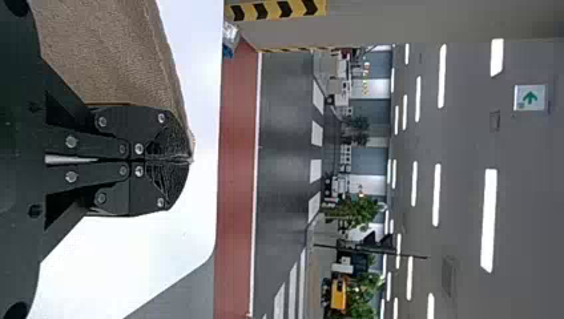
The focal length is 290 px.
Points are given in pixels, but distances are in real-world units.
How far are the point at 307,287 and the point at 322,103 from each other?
4918 mm

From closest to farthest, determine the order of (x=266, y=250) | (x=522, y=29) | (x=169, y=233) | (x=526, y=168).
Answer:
(x=169, y=233) < (x=522, y=29) < (x=526, y=168) < (x=266, y=250)

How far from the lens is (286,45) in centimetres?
279.0

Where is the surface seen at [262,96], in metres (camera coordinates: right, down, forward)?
(-0.277, -0.727, 3.391)

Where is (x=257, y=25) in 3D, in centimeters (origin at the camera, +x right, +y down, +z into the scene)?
(-24.0, -109.9, 238.6)

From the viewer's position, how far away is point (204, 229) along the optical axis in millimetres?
521

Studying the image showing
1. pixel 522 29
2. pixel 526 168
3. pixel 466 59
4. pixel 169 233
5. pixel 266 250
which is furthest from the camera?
pixel 466 59

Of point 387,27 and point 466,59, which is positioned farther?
point 466,59

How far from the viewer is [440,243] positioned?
5.558 m

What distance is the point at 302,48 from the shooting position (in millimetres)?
2826

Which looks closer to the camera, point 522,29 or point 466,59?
point 522,29

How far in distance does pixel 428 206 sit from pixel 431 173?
0.776m

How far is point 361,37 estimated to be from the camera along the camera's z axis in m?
2.536

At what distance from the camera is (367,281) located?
11806 millimetres

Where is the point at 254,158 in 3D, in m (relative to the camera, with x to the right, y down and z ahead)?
(-0.353, 0.006, 3.230)

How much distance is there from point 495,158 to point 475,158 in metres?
0.642

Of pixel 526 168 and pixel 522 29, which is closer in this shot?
pixel 522 29

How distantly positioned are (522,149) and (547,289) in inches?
51.75

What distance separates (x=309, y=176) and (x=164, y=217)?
6.290m

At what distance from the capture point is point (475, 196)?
4060 millimetres

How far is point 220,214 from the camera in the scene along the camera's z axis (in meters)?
2.466

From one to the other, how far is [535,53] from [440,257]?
403.5 centimetres

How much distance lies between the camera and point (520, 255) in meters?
2.861
